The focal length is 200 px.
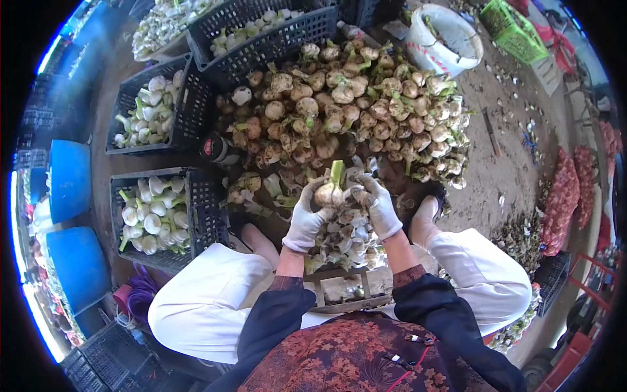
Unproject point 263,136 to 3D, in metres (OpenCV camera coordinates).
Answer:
(-0.176, -0.191, 0.565)

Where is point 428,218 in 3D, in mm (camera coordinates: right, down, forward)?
(333, 59, 571)

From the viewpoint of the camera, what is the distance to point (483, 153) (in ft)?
2.096

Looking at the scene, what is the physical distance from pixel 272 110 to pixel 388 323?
1.828ft

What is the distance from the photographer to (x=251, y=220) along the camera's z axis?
0.658 meters

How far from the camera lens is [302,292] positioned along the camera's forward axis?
1.202 feet

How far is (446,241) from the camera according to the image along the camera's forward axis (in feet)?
1.505

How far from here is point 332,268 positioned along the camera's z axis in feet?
2.169

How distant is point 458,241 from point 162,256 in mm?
924

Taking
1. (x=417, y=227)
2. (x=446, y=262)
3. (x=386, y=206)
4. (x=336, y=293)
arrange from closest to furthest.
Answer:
(x=386, y=206)
(x=446, y=262)
(x=417, y=227)
(x=336, y=293)

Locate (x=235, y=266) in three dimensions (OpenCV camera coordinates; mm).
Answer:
(-219, 167, 460)

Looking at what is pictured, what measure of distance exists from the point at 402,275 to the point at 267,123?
52.3 centimetres

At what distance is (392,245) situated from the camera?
0.375 meters

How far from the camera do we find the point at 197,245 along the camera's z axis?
45.7cm

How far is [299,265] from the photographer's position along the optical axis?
0.382m

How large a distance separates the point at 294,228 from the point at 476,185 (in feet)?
2.423

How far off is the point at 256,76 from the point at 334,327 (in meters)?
0.676

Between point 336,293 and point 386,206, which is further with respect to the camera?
point 336,293

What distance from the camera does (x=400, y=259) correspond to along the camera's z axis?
0.366 m

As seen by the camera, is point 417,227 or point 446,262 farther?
point 417,227

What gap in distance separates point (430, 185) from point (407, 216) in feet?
0.442

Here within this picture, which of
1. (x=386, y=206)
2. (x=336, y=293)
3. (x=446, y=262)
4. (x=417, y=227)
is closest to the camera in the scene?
(x=386, y=206)

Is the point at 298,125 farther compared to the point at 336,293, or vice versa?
the point at 336,293
